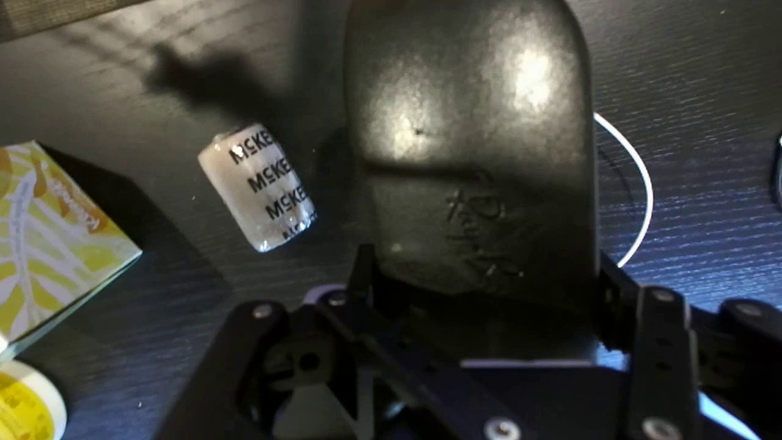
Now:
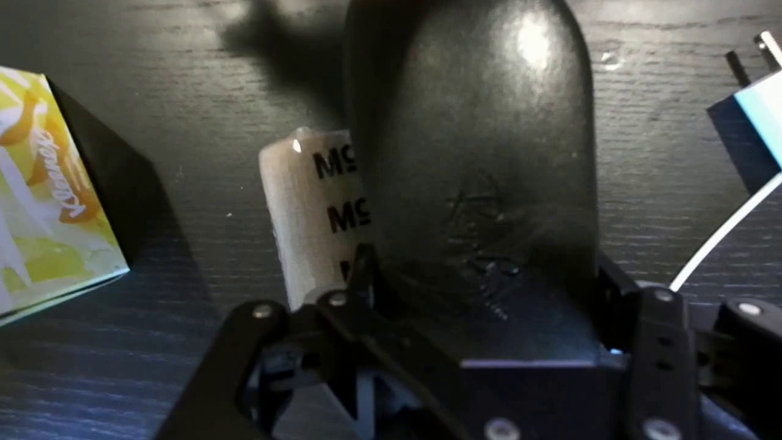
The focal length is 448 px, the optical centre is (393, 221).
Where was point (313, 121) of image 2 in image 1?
[225, 125]
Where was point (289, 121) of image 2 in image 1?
[210, 129]
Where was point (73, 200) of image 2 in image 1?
[90, 218]
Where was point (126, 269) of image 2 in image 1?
[140, 251]
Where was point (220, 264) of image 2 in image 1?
[200, 230]
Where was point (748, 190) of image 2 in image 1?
hidden
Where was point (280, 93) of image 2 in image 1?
[197, 110]
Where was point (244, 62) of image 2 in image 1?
[166, 96]
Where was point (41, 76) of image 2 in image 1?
[33, 141]
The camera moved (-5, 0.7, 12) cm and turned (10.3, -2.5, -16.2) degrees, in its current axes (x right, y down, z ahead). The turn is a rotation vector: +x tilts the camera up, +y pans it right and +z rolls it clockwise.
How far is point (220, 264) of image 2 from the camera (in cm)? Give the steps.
In image 1: (200, 230)
Lens distortion: small
With the camera's turn undone = (200, 230) rotated by (-10.3, 2.5, 16.2) degrees = (215, 258)
Shift in y = 258 - 264 = -6 px, too small to triangulate
Depth ≈ 22.8 cm
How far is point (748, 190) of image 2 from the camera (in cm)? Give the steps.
In image 1: hidden, so can't triangulate
Depth ≈ 19.0 cm
